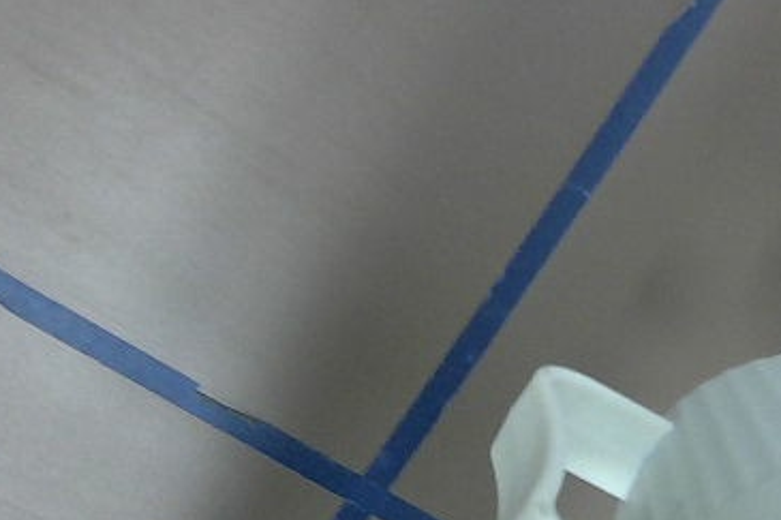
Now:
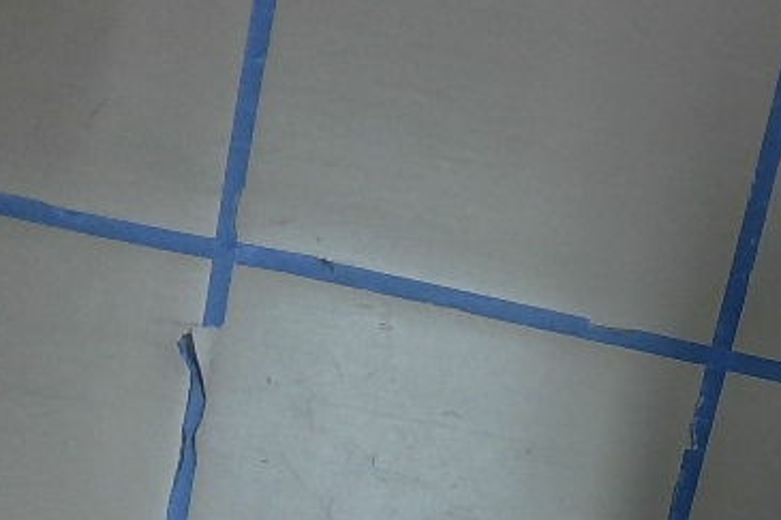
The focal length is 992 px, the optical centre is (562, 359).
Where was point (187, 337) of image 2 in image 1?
out of view
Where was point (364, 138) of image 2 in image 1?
out of view
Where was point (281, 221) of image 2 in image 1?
out of view
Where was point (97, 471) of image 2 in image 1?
out of view
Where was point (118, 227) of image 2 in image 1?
out of view
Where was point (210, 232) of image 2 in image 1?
out of view
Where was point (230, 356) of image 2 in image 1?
out of view
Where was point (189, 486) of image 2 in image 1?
out of view
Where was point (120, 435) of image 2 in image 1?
out of view
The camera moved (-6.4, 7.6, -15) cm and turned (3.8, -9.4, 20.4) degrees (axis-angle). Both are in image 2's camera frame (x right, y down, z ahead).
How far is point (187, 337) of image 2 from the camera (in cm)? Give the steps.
In image 1: out of view, so can't triangulate
Estimated depth ≈ 48.0 cm
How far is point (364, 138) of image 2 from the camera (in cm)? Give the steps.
In image 1: out of view, so can't triangulate
Estimated depth ≈ 46.4 cm
